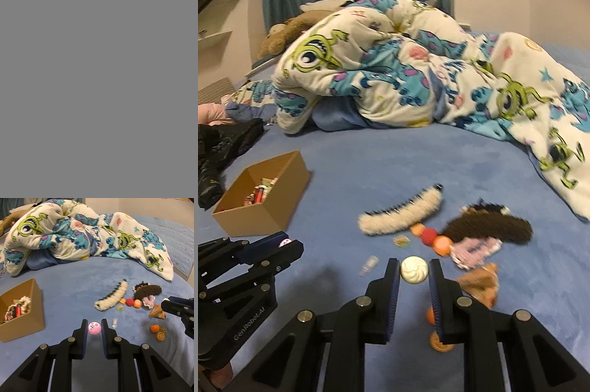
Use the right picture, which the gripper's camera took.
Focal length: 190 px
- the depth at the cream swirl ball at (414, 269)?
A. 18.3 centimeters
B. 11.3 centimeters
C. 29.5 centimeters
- B. 11.3 centimeters
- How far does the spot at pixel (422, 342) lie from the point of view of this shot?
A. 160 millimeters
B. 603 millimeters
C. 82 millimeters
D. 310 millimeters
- A. 160 millimeters
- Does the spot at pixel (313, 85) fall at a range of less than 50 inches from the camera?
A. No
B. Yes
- B. Yes
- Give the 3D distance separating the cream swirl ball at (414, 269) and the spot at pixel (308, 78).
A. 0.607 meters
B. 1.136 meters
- A. 0.607 meters
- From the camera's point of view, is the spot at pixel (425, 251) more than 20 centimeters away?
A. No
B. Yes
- B. Yes
